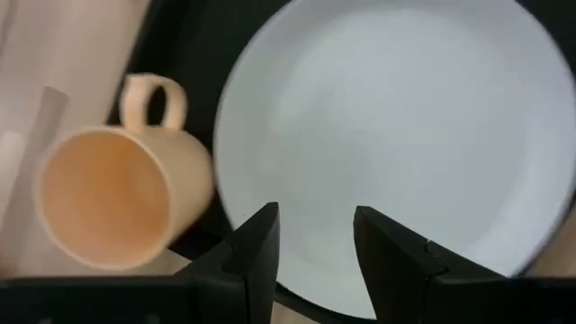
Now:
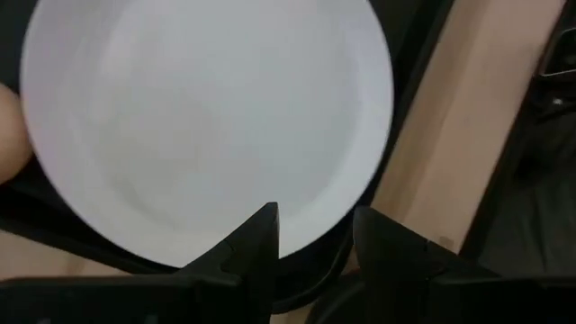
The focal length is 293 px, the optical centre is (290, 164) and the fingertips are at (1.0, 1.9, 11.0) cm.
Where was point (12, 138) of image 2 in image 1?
[204, 184]
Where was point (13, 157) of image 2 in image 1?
[201, 201]
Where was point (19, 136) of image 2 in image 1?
[208, 183]
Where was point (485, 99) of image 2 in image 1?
out of view
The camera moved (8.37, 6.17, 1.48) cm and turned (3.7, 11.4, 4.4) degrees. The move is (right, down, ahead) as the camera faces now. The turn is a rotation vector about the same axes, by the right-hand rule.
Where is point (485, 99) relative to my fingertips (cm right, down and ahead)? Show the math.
In image 1: out of view, so can't triangulate
Depth by eye ≈ 28.1 cm
Right of the camera ≈ 19.0 cm
Down from the camera ≈ -6.3 cm
From the fingertips = (right, down, depth) - fingertips = (19.0, -6.3, 28.1) - (1.0, 1.9, 11.0) = (18.0, -8.2, 17.1) cm
Between the fingers? no
